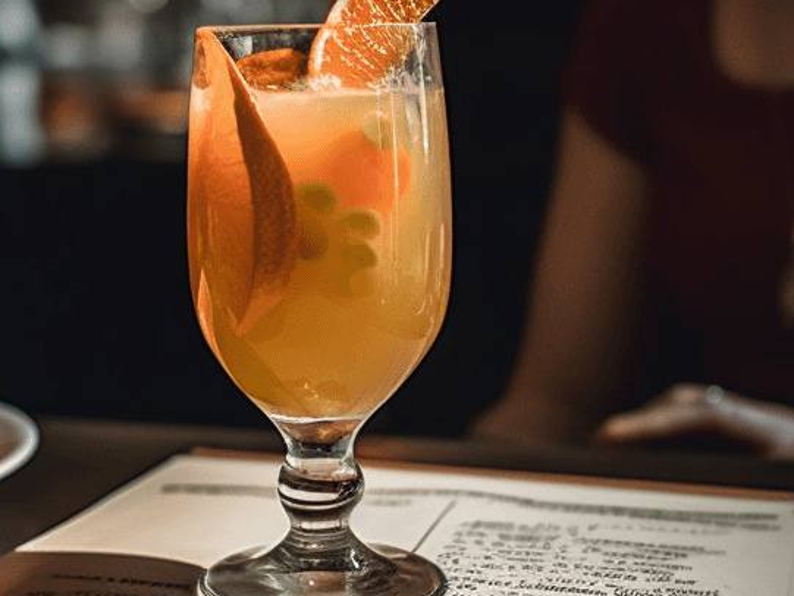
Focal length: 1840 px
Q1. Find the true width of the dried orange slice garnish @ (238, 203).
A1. Around 3.2 centimetres.

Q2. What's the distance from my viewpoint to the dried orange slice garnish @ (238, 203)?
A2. Around 57.2 centimetres.

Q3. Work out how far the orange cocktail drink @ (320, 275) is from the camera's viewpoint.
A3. Around 56.5 centimetres.

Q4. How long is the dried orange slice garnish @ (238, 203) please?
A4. Around 8.9 centimetres.

